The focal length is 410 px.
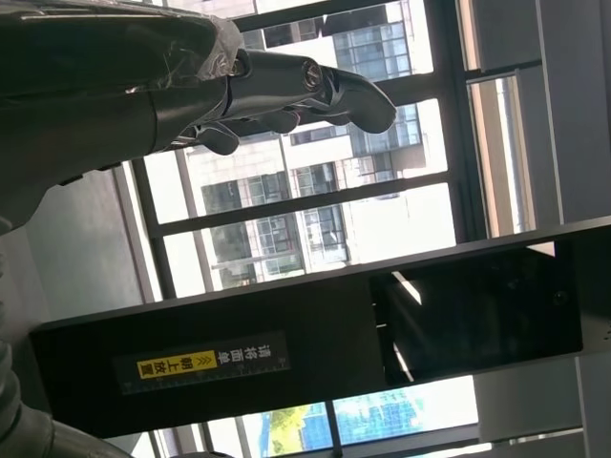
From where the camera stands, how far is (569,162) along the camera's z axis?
211.2cm

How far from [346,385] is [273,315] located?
0.368 ft

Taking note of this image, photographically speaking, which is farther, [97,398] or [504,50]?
[504,50]

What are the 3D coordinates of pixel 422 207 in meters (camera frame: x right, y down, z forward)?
(0.708, -0.131, 2.552)

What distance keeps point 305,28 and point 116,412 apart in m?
2.457

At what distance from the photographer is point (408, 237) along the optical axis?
257.4cm

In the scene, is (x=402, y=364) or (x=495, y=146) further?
(x=495, y=146)

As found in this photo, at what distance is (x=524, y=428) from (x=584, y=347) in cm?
236.2

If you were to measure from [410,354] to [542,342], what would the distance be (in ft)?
0.461

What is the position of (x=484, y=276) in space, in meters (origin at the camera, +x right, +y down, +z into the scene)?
(0.188, 0.050, 0.443)

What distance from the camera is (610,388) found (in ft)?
7.218

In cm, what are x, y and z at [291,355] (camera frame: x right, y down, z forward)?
(-1.6, 13.8, 44.8)

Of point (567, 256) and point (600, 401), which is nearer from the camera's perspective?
point (567, 256)

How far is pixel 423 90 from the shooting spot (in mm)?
2436

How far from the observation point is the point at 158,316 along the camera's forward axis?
0.440 metres

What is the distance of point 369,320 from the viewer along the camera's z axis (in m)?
0.446

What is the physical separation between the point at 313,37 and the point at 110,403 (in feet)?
7.973

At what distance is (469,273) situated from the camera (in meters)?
0.443

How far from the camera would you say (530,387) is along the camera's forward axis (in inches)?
91.86

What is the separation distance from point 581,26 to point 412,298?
2321mm

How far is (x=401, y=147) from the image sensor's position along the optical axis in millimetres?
2523
